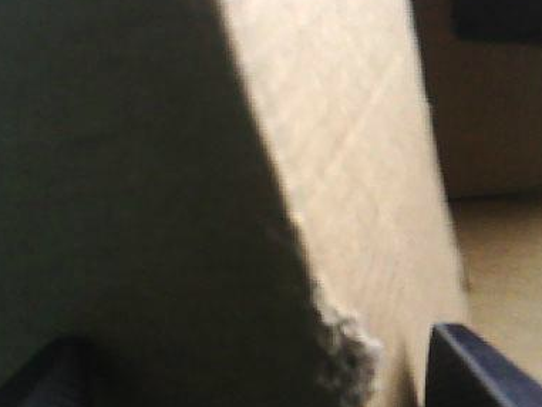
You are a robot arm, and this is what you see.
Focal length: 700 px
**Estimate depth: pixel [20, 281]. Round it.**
Roughly 0.11 metres.

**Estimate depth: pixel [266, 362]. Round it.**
Roughly 0.10 metres.

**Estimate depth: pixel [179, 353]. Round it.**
Roughly 0.11 metres.

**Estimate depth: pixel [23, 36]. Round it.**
Roughly 0.09 metres.

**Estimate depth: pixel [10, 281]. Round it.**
Roughly 0.11 metres.

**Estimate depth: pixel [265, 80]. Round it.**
Roughly 0.09 metres.

